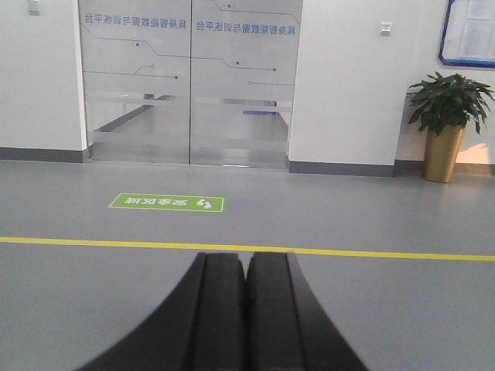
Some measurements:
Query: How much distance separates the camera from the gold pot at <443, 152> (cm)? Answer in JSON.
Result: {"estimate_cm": 333}
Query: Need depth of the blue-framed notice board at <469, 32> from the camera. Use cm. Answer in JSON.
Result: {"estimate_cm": 334}
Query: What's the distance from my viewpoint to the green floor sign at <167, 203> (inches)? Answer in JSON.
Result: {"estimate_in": 102}
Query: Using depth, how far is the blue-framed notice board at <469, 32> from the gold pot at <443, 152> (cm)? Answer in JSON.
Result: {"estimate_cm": 109}
